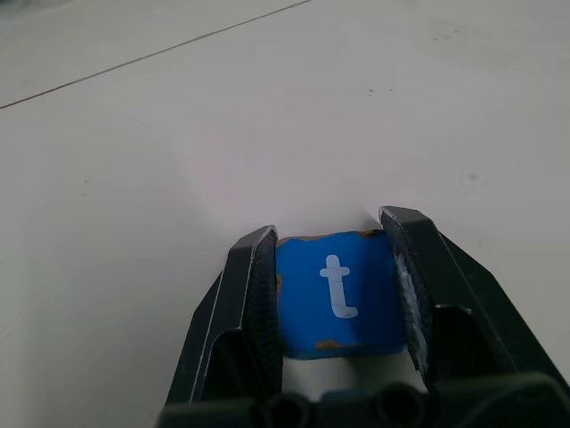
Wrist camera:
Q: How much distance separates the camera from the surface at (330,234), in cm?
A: Roughly 10.2cm from the viewpoint.
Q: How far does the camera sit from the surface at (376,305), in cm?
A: 8.9cm.
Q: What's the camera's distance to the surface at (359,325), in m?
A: That's 0.087m.
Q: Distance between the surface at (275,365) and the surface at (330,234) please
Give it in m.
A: approx 0.040m
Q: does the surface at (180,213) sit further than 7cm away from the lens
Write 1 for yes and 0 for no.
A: 1
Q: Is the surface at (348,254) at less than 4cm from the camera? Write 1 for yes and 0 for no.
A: 0
